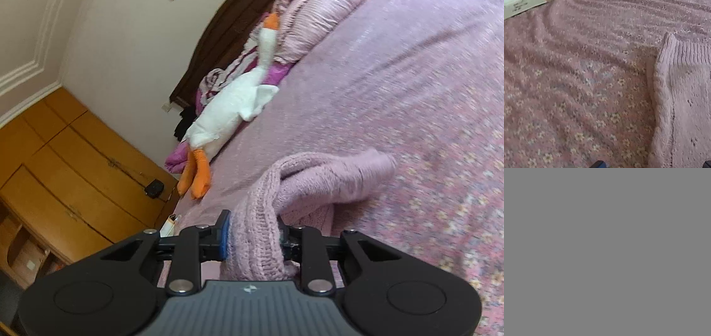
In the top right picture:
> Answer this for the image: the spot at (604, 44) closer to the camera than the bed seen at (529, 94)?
No.
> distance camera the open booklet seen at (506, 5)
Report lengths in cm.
67.0 centimeters.
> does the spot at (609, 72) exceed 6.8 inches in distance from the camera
Yes.
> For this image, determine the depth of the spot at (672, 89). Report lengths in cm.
25.5 centimeters.
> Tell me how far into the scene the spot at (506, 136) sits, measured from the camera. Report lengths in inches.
9.9 inches.
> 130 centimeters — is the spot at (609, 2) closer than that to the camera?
Yes.
